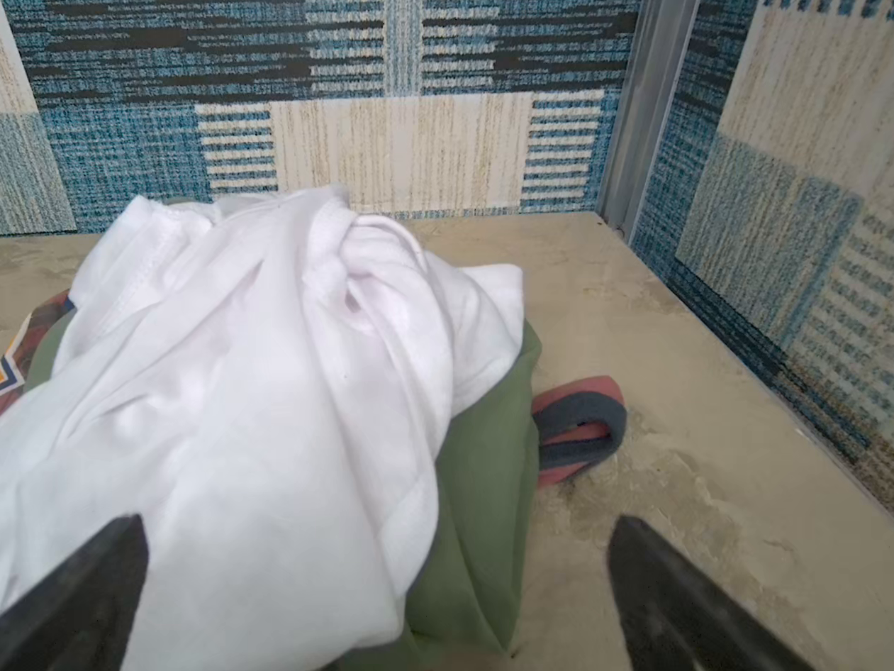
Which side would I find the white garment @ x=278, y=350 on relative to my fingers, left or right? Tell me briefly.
Left, that's it.

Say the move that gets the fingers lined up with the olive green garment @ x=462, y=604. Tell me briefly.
About 3.0 centimeters right and 7.7 centimeters down.

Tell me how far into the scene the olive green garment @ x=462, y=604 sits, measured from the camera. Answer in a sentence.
The camera is 16.1 centimeters from the olive green garment @ x=462, y=604.

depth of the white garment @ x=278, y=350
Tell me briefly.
15.5 centimeters from the camera.

